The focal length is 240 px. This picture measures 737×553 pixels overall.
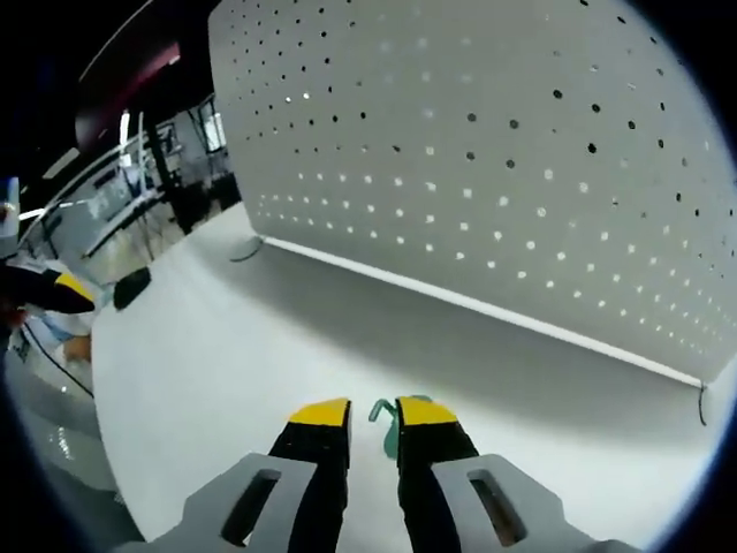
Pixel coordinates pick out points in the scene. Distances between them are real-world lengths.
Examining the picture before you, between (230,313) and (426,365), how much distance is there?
199 millimetres

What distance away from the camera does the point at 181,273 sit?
300 millimetres

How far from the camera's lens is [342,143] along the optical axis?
0.553ft

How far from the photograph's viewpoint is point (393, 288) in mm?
231

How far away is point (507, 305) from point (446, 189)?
107mm

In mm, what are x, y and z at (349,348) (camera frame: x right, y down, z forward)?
(-18, 49, 186)

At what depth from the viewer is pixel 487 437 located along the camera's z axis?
0.121 meters

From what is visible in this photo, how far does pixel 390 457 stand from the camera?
12.0 centimetres

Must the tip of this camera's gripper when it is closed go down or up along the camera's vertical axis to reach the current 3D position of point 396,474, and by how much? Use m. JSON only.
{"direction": "down", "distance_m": 0.056}

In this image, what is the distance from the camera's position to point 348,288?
23.7 centimetres

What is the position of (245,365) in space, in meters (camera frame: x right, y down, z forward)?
(-0.106, 0.068, 0.177)

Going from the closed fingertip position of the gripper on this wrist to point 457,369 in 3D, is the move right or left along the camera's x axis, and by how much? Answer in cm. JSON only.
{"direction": "right", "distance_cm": 5.0}

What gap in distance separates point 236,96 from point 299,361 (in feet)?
0.942

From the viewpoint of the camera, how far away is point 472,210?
0.495ft

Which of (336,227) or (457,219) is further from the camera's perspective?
(336,227)

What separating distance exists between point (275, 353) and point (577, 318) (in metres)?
0.251

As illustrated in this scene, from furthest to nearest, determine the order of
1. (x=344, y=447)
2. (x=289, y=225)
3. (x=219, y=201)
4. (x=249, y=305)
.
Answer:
(x=219, y=201) → (x=289, y=225) → (x=249, y=305) → (x=344, y=447)

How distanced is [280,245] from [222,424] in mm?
236

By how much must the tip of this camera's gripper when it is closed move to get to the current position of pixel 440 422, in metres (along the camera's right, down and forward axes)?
(0.013, -0.005, -0.050)

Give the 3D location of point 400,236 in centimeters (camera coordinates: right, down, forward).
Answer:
(2.2, -4.0, 20.0)

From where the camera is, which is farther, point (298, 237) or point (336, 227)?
point (298, 237)

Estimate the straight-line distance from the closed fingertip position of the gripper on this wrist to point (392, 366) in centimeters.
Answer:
4.3

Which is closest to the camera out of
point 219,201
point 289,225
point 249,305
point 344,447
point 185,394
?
point 344,447

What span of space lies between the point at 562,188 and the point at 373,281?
0.185 meters

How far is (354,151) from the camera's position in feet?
0.554

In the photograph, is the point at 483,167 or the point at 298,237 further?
the point at 298,237

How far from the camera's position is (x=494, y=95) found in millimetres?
94
